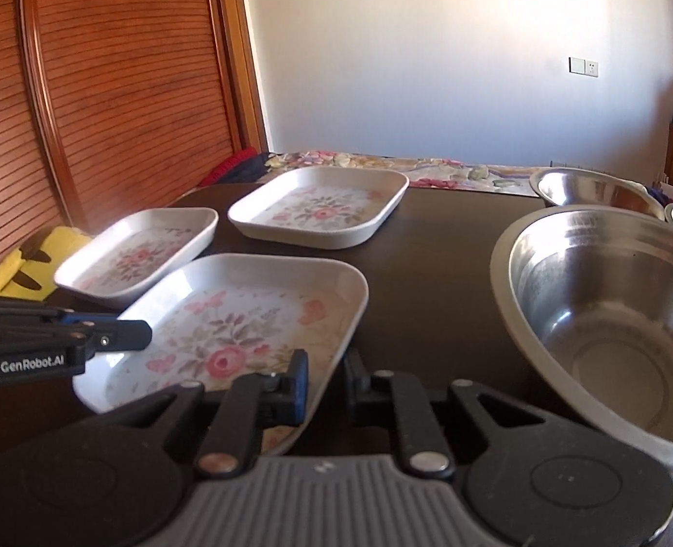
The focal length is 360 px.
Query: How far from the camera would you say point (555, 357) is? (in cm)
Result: Somewhere near 15.5 centimeters.
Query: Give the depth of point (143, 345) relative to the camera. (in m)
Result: Its depth is about 0.172 meters.
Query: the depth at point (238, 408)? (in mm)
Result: The depth is 75 millimeters.
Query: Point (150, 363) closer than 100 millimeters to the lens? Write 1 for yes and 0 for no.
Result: 0
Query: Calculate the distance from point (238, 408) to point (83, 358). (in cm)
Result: Around 10.4 centimeters.
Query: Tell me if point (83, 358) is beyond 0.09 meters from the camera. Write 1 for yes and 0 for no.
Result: 1
